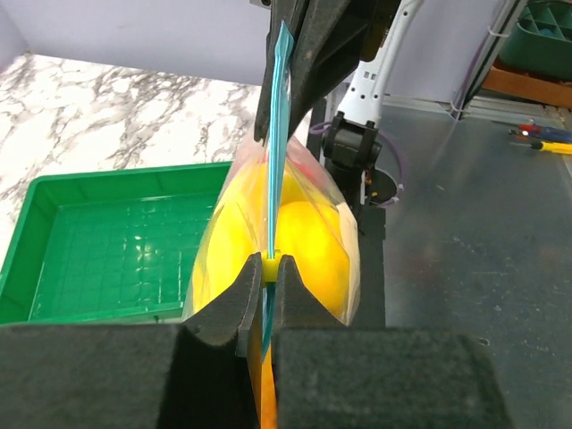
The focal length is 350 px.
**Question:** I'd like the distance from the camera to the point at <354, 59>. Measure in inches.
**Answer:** The depth is 7.6 in.

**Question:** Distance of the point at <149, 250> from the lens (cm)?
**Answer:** About 53.8 cm from the camera.

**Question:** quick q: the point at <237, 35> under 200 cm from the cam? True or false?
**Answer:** True

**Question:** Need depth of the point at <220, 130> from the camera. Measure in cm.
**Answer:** The point at <220, 130> sits about 71.6 cm away.

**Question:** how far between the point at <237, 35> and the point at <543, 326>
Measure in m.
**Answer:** approx 0.787 m

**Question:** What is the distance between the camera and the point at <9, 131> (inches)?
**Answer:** Depth: 26.6 in.

